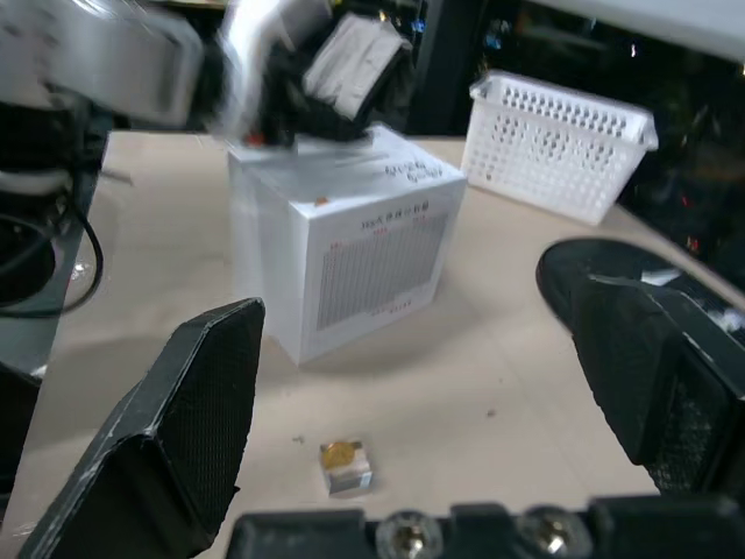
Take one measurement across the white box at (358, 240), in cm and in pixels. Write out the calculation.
Actual size ≈ 20.9 cm
Endpoints: (236, 262), (455, 224)
Size in pixels = √((455 - 236)² + (262 - 224)²) = 222 px
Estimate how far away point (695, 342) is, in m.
0.06
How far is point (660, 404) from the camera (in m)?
0.07
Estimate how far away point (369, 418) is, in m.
0.36
